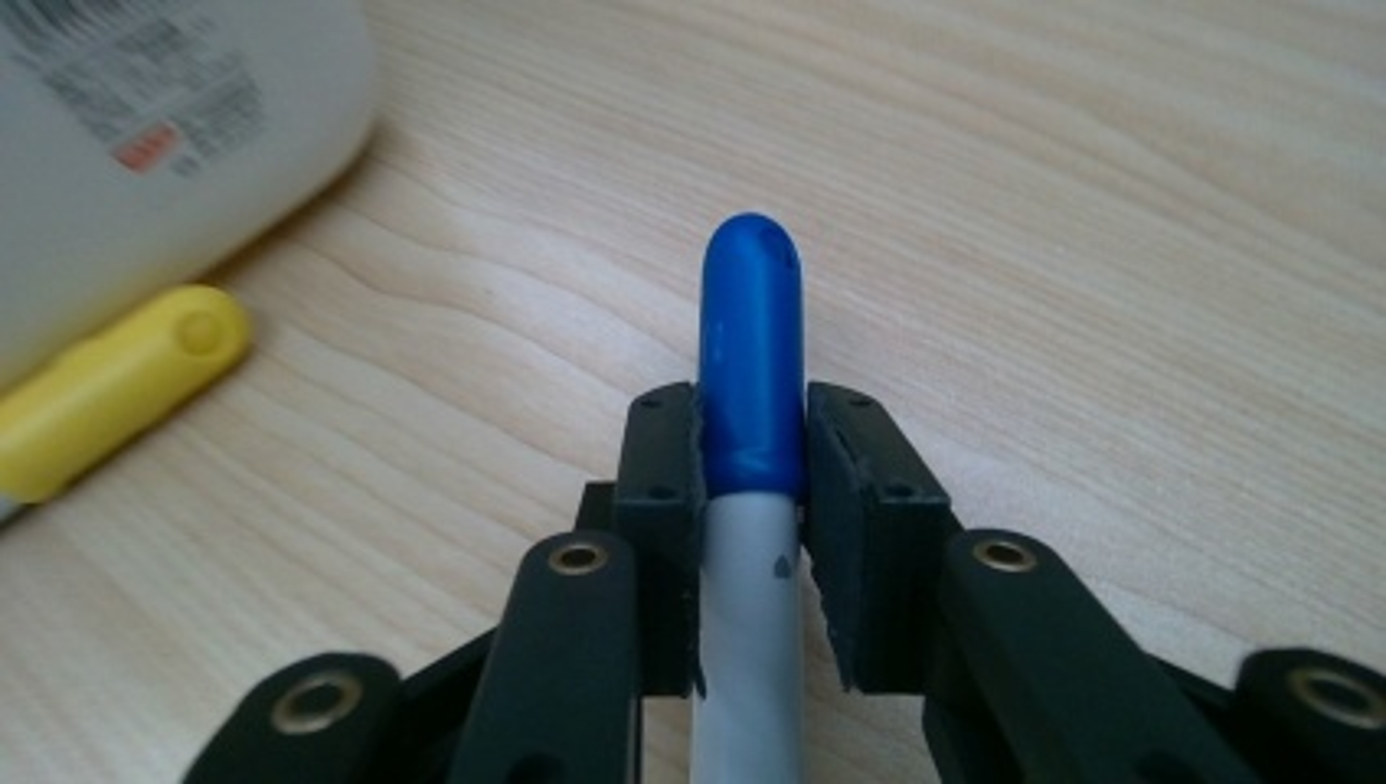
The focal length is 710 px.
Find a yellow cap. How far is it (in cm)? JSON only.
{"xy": [112, 383], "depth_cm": 12.4}
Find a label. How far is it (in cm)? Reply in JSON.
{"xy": [148, 89], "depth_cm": 11.3}
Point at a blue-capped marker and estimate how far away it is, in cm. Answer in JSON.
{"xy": [753, 370], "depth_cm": 9.7}
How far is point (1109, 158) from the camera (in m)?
0.161
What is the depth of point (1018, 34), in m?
0.183
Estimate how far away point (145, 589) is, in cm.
12.1
